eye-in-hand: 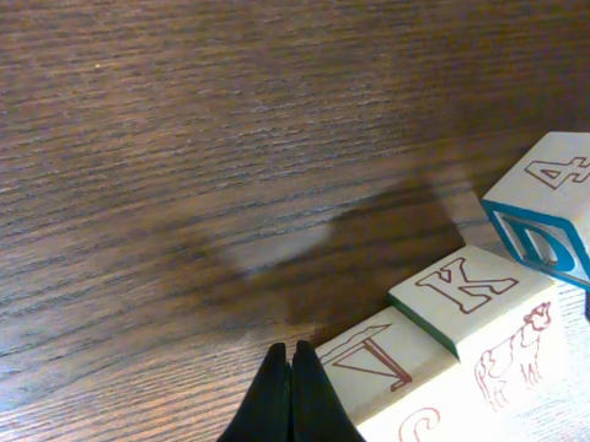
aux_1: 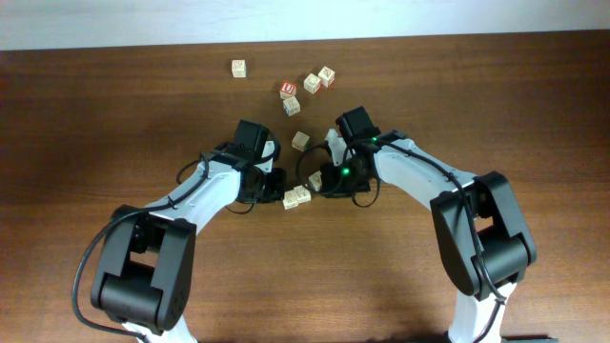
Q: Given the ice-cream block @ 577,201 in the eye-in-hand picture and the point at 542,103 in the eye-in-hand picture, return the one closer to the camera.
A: The ice-cream block @ 577,201 in the eye-in-hand picture
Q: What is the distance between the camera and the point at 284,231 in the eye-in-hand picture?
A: ~10.3 centimetres
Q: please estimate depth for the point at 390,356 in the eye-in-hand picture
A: ~9.9 centimetres
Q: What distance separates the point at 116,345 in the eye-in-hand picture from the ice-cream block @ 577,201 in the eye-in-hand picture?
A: ~11.7 centimetres
